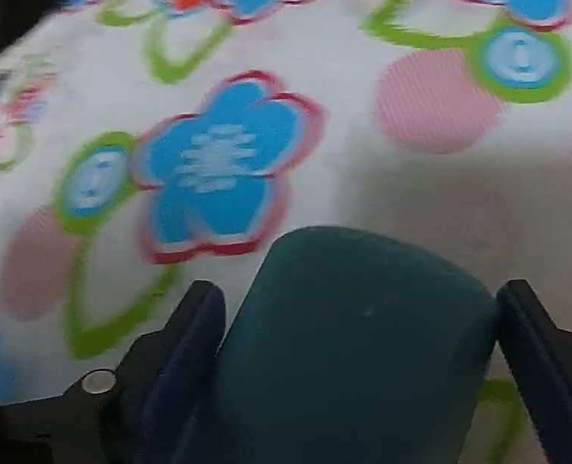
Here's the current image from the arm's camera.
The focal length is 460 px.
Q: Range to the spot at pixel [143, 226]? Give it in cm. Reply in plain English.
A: In camera coordinates, the spot at pixel [143, 226] has a depth of 19.1 centimetres.
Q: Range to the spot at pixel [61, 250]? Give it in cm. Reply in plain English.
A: In camera coordinates, the spot at pixel [61, 250] has a depth of 20.1 centimetres.
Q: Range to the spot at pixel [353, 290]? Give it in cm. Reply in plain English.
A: In camera coordinates, the spot at pixel [353, 290] has a depth of 9.8 centimetres.
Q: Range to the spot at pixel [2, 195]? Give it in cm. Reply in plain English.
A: In camera coordinates, the spot at pixel [2, 195] has a depth of 23.4 centimetres.
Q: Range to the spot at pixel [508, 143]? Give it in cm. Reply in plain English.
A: In camera coordinates, the spot at pixel [508, 143] has a depth of 15.5 centimetres.
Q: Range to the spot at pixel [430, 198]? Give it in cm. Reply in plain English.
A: In camera coordinates, the spot at pixel [430, 198] has a depth of 15.7 centimetres.
